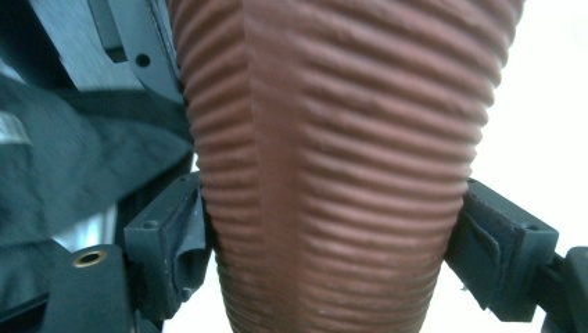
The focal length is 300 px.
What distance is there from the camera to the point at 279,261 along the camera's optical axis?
2.65 inches

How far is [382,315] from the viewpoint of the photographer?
7.2cm

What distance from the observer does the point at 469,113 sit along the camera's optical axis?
60 millimetres

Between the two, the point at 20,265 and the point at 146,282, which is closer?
the point at 146,282

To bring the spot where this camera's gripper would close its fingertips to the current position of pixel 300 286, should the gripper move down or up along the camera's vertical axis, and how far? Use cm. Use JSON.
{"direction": "down", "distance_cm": 2.0}

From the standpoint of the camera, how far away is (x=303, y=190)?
0.059 metres

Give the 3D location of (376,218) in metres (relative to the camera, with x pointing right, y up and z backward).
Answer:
(0.017, -0.011, -0.061)

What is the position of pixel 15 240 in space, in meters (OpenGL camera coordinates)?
(-0.201, -0.054, -0.217)

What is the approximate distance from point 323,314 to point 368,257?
18 mm

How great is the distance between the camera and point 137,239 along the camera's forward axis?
64 millimetres

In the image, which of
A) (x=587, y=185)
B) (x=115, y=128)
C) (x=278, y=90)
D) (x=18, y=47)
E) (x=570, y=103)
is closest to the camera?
(x=278, y=90)

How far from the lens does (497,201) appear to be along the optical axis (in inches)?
2.90

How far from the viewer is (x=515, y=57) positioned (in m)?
0.237

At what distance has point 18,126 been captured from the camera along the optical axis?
0.882 feet

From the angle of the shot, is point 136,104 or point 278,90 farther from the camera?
point 136,104

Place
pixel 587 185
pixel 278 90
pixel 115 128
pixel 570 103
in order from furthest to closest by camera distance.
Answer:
pixel 115 128 > pixel 570 103 > pixel 587 185 > pixel 278 90

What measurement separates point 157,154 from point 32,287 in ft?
0.447

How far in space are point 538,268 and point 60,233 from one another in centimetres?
29.5

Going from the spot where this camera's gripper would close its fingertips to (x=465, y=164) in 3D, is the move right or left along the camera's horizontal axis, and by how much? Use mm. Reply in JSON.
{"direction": "right", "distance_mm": 30}

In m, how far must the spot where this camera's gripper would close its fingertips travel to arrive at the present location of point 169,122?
0.285

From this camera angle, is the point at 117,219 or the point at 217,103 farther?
the point at 117,219

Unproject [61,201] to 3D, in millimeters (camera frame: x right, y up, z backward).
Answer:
(-191, -29, -246)

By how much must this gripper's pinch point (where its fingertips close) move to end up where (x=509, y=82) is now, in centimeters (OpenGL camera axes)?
(15.6, 7.0, -11.5)

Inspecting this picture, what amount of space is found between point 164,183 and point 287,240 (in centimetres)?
24.3

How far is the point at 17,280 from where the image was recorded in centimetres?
21.3

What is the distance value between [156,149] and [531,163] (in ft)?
1.018

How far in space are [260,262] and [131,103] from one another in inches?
14.55
